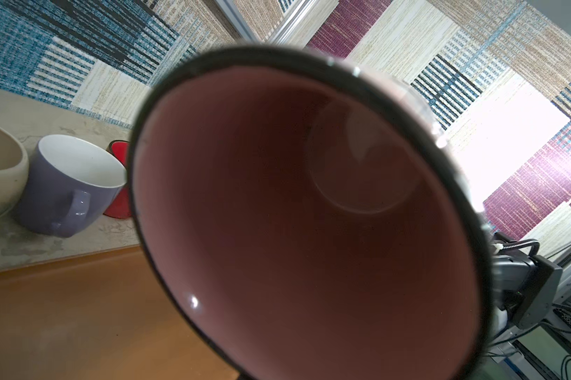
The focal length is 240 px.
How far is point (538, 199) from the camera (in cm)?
62.7
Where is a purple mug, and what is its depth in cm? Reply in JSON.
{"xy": [75, 183], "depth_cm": 25.9}
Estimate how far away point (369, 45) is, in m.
0.71
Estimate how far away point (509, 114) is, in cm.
63.4
